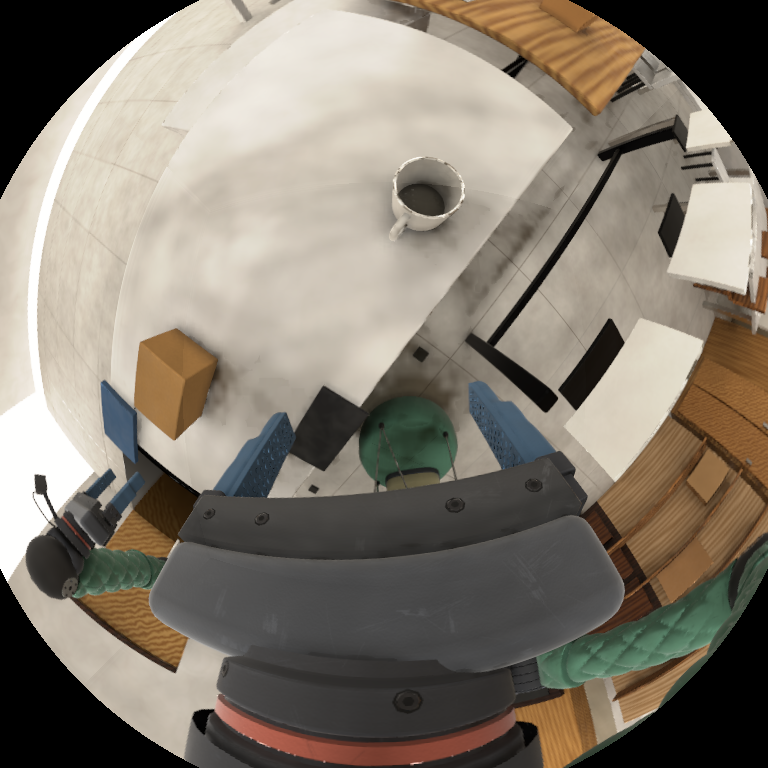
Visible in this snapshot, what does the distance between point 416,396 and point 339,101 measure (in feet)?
4.16

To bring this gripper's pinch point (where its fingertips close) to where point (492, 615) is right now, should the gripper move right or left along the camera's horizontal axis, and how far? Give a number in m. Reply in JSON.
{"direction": "right", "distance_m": 0.022}

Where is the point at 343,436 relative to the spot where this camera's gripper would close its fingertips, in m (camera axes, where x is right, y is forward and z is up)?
(-0.074, 0.331, -0.084)

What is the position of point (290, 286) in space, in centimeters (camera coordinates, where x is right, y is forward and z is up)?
(-15.3, 38.2, 16.0)

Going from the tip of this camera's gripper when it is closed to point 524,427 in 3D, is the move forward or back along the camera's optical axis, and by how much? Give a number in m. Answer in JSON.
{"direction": "back", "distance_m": 0.058}

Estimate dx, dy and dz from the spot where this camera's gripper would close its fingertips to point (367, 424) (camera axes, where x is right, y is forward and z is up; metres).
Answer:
(-0.078, 1.121, -0.186)

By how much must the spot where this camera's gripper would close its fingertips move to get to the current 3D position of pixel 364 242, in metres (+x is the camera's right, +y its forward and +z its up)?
(-0.026, 0.205, 0.237)

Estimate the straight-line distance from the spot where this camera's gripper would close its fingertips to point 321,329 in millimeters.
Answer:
298

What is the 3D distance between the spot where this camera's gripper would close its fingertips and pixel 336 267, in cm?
30.6

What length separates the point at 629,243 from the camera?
0.94 meters

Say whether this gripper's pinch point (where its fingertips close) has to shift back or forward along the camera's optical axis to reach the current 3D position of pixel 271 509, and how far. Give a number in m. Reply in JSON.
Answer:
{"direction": "back", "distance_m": 0.091}

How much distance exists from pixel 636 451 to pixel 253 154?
0.87m

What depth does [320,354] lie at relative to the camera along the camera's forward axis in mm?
428

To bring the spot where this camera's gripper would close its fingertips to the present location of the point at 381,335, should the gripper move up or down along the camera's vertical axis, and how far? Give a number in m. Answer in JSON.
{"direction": "up", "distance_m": 0.097}

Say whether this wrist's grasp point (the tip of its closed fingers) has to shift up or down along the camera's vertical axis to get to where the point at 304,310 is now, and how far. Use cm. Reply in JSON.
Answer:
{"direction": "up", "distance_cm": 13.8}

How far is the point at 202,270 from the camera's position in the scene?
1.182 feet

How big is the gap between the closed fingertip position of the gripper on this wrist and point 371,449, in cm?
111.9

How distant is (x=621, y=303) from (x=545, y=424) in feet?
3.25

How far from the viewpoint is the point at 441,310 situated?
3.868 ft

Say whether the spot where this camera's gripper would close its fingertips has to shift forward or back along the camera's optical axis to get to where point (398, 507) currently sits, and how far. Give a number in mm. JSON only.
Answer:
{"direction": "back", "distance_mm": 95}
